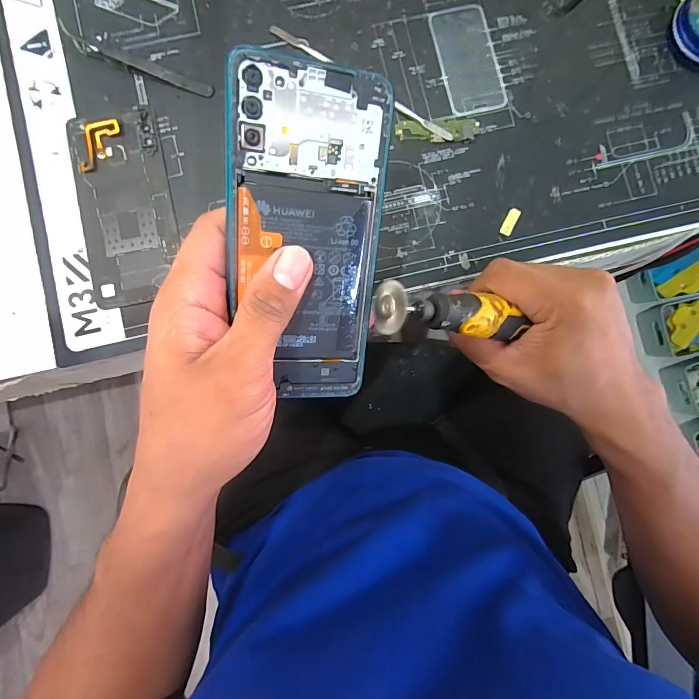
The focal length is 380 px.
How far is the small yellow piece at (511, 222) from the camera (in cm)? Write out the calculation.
Edges: (517, 208), (503, 236)
True span ≈ 2.5 cm
Span in the image = sqrt((517 - 503)^2 + (236 - 208)^2) = 31 px
Distance from the camera = focal length * true span / span in the image = 380 * 2.5 / 31 = 30.6 cm
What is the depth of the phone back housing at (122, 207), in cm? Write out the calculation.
Edges: (112, 117), (143, 303)
True span ≈ 14.4 cm
Span in the image = sqrt((143 - 112)^2 + (303 - 117)^2) = 189 px
Distance from the camera = focal length * true span / span in the image = 380 * 14.4 / 189 = 29.0 cm
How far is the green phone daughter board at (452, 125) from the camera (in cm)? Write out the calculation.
Edges: (394, 133), (480, 129)
True span ≈ 6.8 cm
Span in the image = sqrt((480 - 394)^2 + (133 - 129)^2) = 86 px
Distance from the camera = focal length * true span / span in the image = 380 * 6.8 / 86 = 30.0 cm
